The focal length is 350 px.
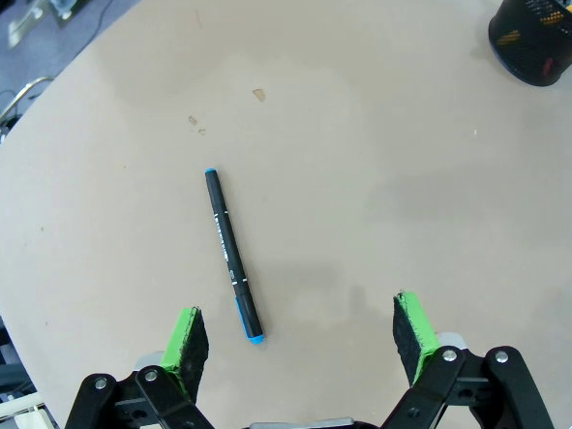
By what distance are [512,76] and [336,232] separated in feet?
0.654

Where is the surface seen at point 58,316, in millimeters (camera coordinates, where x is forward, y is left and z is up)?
(273, 215, -96)

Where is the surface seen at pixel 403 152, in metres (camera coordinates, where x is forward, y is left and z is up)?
(0.241, -0.084, 0.045)

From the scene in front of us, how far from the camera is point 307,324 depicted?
0.785ft

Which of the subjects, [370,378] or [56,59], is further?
[56,59]

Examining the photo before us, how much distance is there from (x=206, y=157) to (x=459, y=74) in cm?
21.1

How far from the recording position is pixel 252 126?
0.856 ft

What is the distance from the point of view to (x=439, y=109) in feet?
0.786

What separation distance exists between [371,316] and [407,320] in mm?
118

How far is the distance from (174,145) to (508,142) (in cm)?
26.4

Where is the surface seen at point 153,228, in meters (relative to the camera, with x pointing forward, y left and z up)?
(0.265, 0.105, -0.011)

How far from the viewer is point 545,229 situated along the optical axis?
217 mm

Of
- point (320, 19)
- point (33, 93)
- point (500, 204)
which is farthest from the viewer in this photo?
point (33, 93)

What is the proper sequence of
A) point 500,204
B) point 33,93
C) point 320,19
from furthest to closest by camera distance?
point 33,93, point 320,19, point 500,204

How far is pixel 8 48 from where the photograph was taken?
57.53 inches

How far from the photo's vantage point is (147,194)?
26.9cm

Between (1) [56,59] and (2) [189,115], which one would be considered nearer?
(2) [189,115]

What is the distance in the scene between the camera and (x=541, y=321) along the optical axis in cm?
21.0

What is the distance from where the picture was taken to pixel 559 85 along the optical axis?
224 mm

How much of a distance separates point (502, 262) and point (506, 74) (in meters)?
0.153

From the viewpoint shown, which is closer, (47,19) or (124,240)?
(124,240)

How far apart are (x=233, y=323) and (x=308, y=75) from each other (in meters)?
0.197

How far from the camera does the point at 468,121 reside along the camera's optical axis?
0.772 ft
